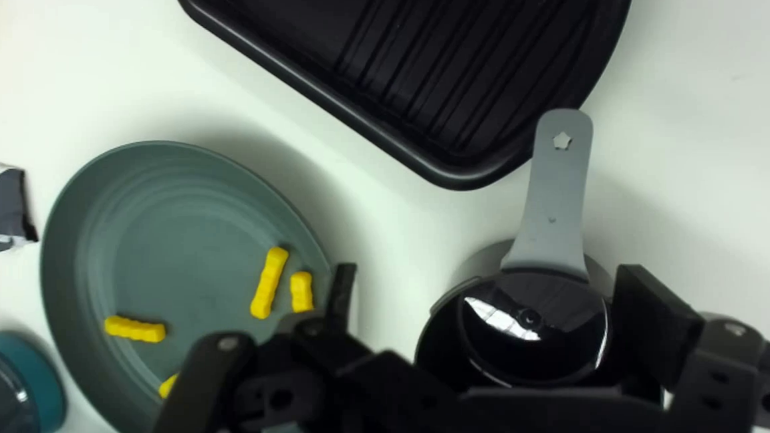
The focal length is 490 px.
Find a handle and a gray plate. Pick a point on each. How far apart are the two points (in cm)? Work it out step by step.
Handle: at (549, 241), depth ≈ 22.8 cm
Gray plate: at (168, 221), depth ≈ 37.3 cm
Difference in the image plane ≈ 24.2 cm
Depth difference = 37.3 - 22.8 = 14.5 cm
Straight-line distance = √(difference in the image plane² + depth difference²) = √(24.2² + 14.5²) = 28.2 cm
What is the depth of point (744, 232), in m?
0.27
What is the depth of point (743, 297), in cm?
27.8
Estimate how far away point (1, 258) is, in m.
0.45
